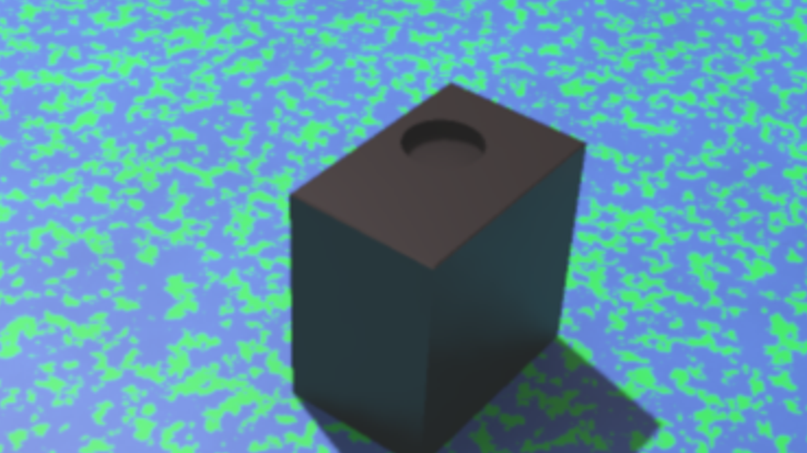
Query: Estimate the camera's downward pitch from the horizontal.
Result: ~38 degrees.
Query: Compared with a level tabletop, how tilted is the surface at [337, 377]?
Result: ~90 degrees.
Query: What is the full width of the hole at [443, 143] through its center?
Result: ~2.3 centimetres.
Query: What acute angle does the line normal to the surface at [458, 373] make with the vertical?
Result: ~90 degrees.
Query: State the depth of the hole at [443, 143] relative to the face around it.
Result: ~0.5 centimetres.
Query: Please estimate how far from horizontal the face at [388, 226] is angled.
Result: ~0 degrees.
